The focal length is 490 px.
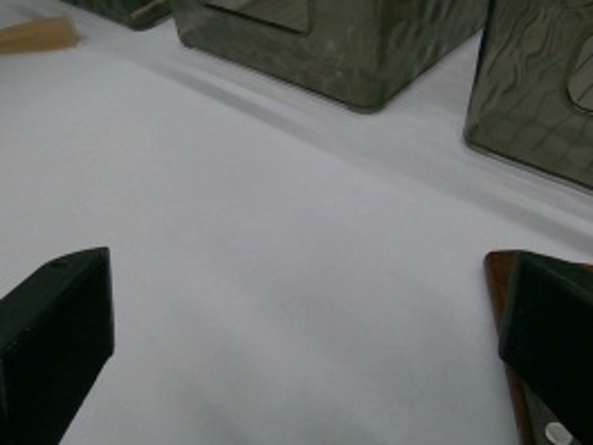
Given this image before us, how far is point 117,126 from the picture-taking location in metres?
0.245

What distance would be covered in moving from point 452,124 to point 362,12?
63 millimetres

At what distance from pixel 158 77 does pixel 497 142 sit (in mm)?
184

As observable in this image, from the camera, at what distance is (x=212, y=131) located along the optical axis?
236 millimetres

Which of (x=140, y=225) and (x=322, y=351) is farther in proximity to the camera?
(x=140, y=225)

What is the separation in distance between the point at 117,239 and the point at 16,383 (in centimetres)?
13.3

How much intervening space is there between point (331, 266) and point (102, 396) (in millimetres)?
85

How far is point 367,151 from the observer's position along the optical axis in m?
0.215

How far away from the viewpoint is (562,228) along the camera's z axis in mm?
179

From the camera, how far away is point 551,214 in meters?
0.184

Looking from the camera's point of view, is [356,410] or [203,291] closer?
[356,410]

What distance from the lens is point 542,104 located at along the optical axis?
0.185 meters

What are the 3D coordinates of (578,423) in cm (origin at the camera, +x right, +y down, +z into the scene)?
(4.4, 3.2, 7.9)

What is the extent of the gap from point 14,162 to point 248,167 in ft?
0.392

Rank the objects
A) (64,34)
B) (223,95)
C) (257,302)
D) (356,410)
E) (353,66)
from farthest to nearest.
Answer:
(64,34) → (223,95) → (353,66) → (257,302) → (356,410)

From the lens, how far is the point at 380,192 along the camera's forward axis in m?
0.195

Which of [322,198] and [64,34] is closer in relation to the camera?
[322,198]

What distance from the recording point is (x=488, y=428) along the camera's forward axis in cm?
12.8

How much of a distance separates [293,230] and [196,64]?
151 millimetres

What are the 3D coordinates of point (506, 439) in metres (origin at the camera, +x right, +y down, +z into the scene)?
(0.053, 0.055, 0.126)

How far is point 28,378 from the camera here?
6.2 cm

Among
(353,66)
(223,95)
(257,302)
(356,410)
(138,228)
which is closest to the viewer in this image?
(356,410)

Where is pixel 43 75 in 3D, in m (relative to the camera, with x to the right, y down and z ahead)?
(-0.158, -0.092, 0.295)
